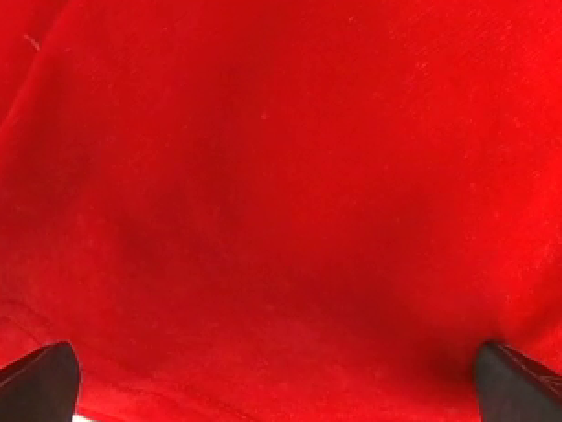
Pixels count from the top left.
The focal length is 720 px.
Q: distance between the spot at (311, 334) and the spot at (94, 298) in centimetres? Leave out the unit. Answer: 4.4
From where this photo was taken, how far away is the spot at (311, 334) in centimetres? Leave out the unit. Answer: 14.4
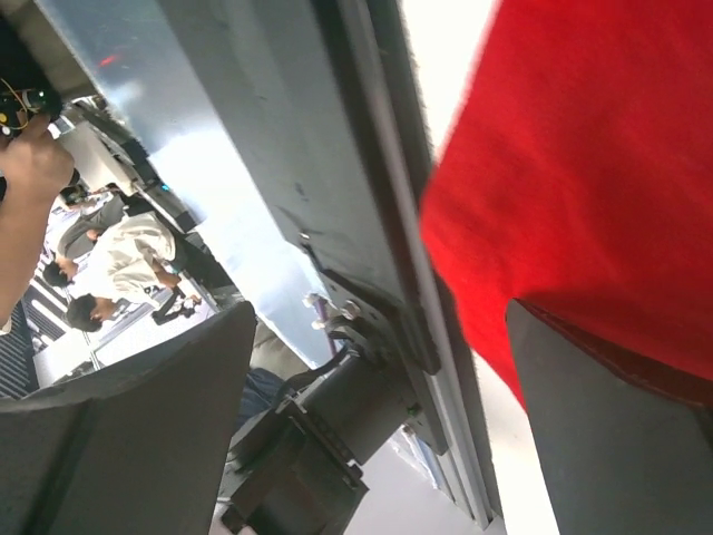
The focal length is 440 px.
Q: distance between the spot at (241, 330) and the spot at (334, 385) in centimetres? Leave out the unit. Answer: 17.9
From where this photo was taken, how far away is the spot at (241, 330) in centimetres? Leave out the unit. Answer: 13.5
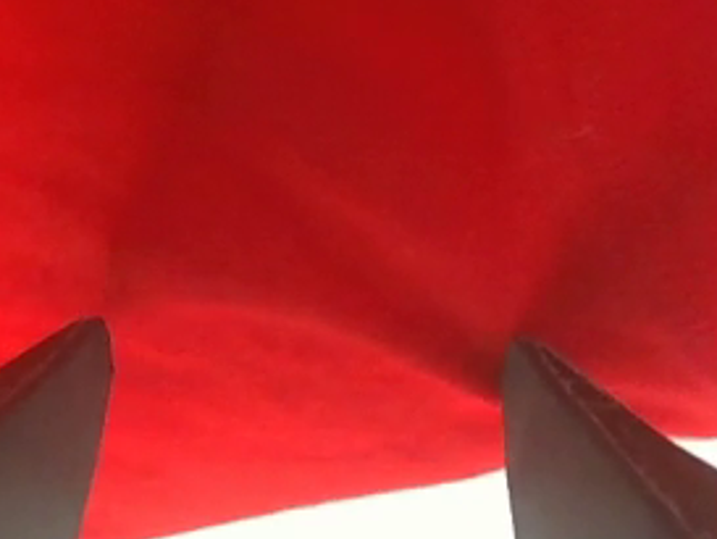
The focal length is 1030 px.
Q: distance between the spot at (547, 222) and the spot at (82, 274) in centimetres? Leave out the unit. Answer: 6.9
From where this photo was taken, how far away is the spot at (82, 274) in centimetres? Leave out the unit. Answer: 15.1
